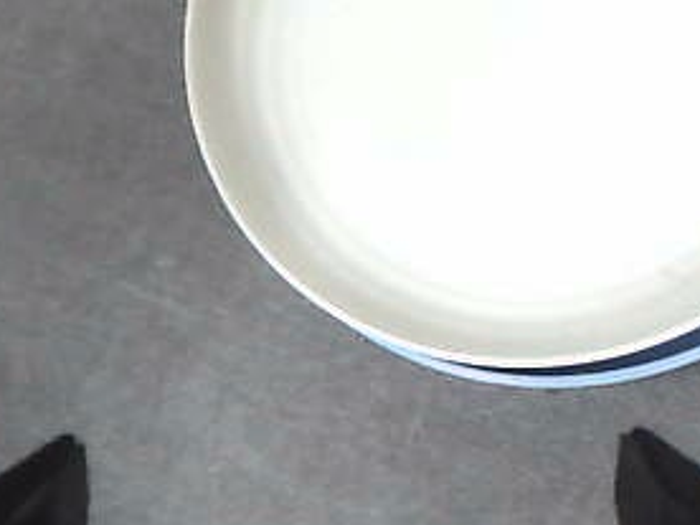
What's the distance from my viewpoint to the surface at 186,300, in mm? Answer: 367 mm.
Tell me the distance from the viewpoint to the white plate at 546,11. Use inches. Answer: 13.6 in.
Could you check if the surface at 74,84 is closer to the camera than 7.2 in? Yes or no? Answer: No.
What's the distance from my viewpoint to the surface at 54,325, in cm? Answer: 37.9 cm.
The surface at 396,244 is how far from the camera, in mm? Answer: 342 mm.
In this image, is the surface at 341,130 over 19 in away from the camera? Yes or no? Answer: No.
